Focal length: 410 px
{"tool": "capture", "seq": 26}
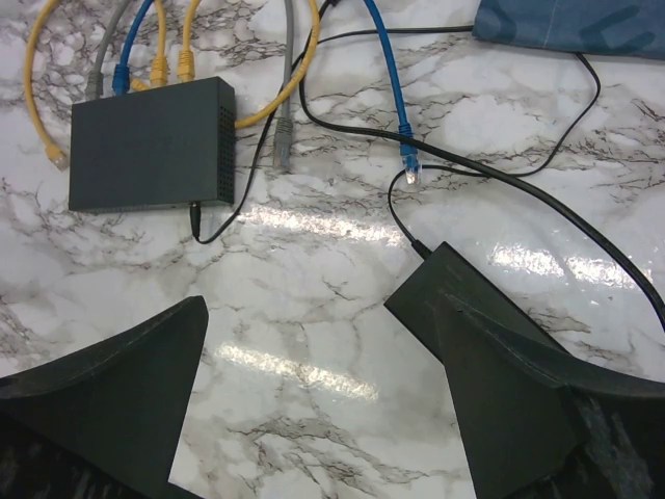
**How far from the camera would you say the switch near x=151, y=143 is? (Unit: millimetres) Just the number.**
340

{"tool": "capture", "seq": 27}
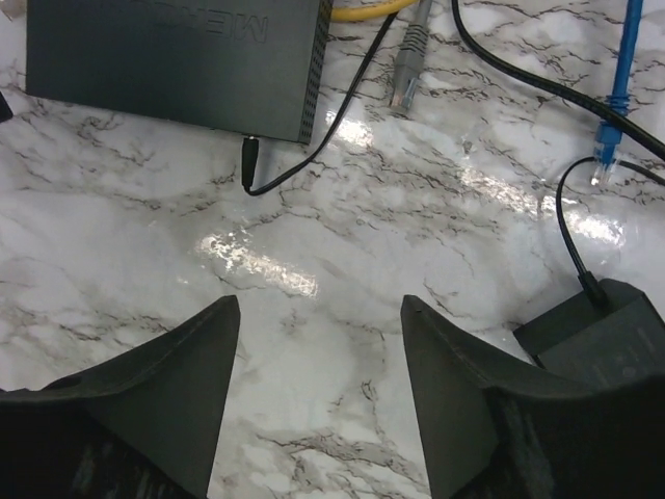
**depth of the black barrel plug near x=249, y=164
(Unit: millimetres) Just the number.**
217

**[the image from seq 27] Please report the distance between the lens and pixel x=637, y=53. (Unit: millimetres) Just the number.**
198

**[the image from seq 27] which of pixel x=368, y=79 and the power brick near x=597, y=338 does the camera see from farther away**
pixel x=368, y=79

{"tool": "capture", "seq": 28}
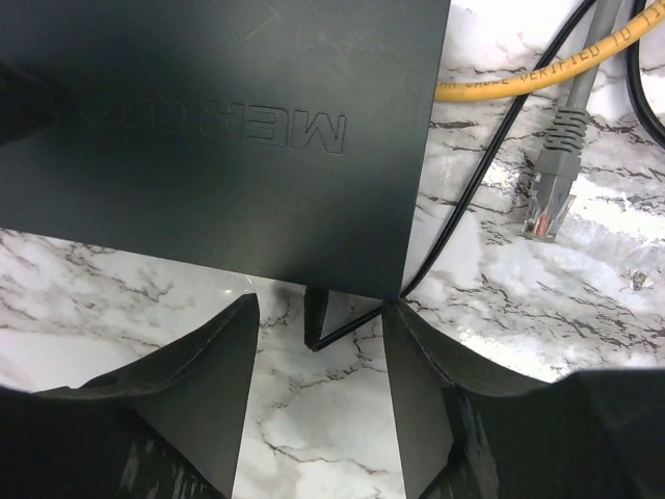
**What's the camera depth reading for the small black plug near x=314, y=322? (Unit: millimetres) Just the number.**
147

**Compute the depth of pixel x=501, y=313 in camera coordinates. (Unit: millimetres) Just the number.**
154

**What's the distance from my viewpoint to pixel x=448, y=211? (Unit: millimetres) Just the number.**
150

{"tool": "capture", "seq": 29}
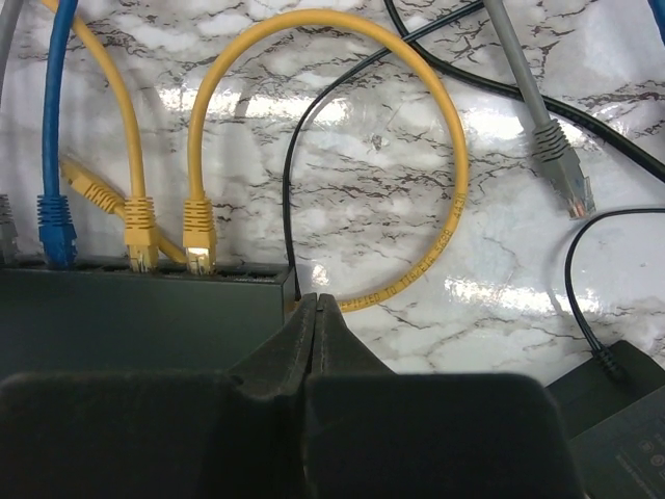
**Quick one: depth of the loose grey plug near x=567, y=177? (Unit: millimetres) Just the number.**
165

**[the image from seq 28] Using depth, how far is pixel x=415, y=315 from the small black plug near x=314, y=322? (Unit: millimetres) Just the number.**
43

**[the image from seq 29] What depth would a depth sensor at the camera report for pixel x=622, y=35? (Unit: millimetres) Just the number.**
163

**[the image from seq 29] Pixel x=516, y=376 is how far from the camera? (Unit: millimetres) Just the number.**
34

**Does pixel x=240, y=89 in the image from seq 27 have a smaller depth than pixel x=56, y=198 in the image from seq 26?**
yes

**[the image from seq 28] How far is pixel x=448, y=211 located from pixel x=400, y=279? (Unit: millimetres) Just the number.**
38

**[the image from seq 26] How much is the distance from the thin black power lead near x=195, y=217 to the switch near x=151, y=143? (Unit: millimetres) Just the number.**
75

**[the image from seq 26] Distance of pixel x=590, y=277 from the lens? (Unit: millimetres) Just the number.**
264

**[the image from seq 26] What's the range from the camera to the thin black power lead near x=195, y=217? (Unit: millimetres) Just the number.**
334

